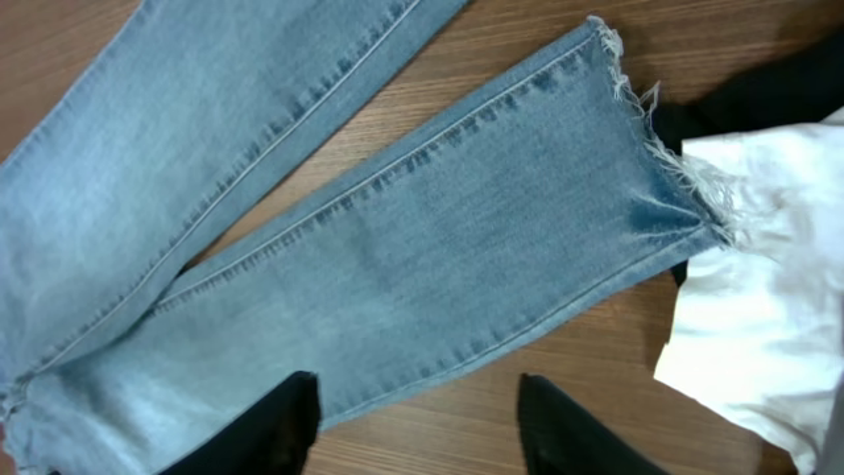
For alignment with the white garment at pixel (752, 358), what lateral step should the arm take?
=> Right: 0.166 m
What distance lies between the denim at pixel (520, 210) and the tips of the gripper?
=> About 0.177 m
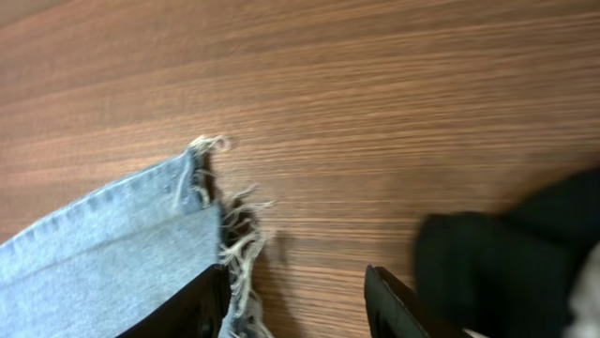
For alignment with the denim at pixel (100, 261), what lateral step should the arm take?
=> Left: 0.139 m
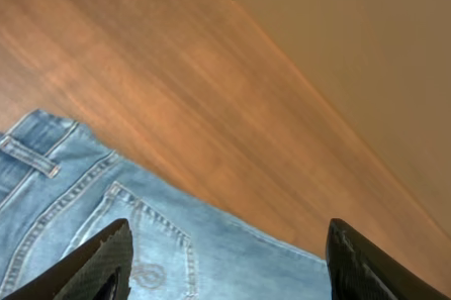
For alignment with the stitched back pocket at pixel (163, 275), what lateral step should the arm take?
=> Left: 0.077 m
